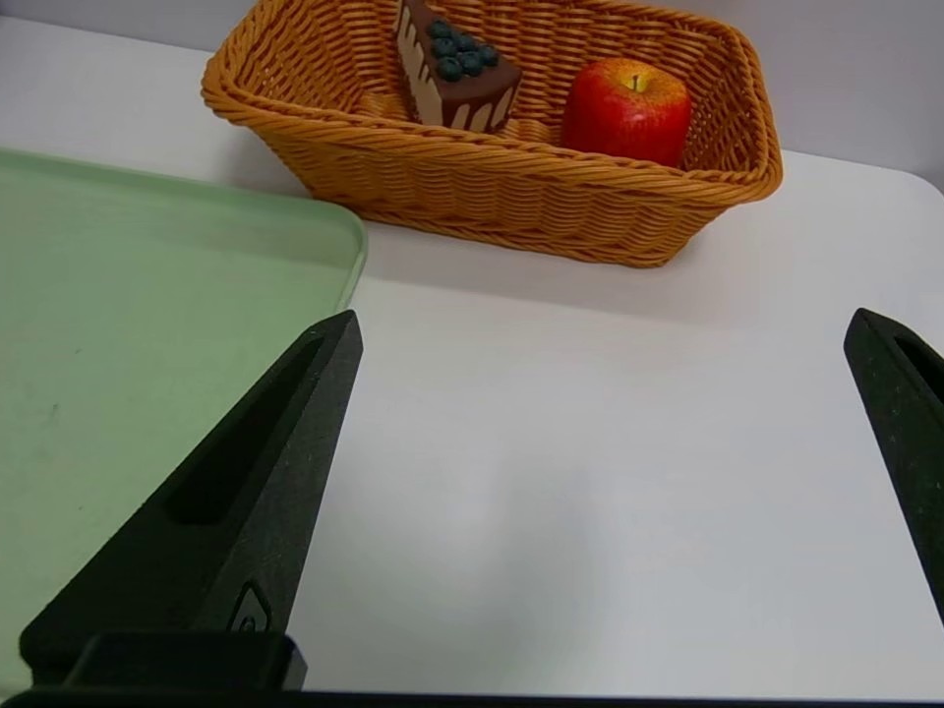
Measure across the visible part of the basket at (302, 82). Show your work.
Actual size ≈ 29.1 cm
Opposite edges: (202, 83), (778, 151)
Size in pixels = √((778 − 202)² + (151 − 83)²) = 580 px
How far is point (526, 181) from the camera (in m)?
0.326
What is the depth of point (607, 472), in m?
0.301
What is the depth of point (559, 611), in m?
0.256
